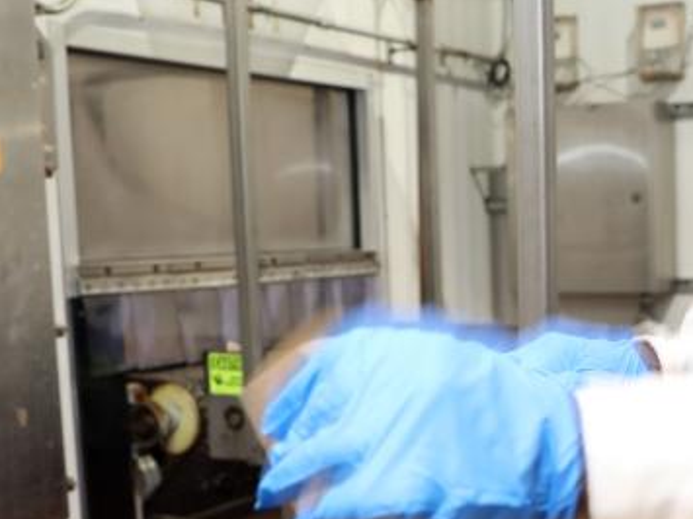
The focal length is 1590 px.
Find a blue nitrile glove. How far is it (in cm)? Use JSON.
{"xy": [424, 439], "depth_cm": 85.0}
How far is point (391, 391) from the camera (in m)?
0.865
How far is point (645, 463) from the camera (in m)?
0.856
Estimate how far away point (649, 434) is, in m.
0.862
